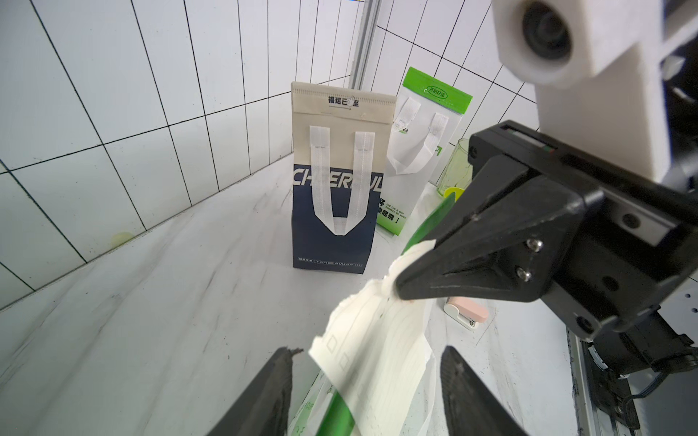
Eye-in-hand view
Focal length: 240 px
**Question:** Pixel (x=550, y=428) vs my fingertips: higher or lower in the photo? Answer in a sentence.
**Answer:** In the photo, pixel (x=550, y=428) appears lower than the fingertips.

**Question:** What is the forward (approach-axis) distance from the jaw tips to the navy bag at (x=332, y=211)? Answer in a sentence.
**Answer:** Moving straight along its axis, the tool tip reaches the level of the navy bag at (x=332, y=211) after 0.24 metres.

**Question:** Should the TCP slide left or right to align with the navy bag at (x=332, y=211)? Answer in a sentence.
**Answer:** The side of the gripper that the navy bag at (x=332, y=211) is on is the left.

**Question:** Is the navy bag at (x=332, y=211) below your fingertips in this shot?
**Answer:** No.

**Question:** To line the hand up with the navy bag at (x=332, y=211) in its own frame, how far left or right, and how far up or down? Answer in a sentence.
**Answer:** The gripper should go 0.04 metres to the left and 0.05 metres down.

